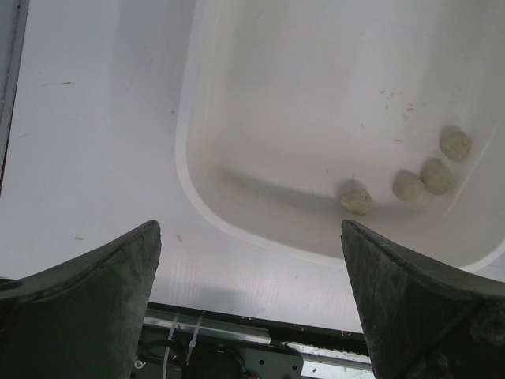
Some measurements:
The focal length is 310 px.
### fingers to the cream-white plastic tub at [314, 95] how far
23.6 centimeters

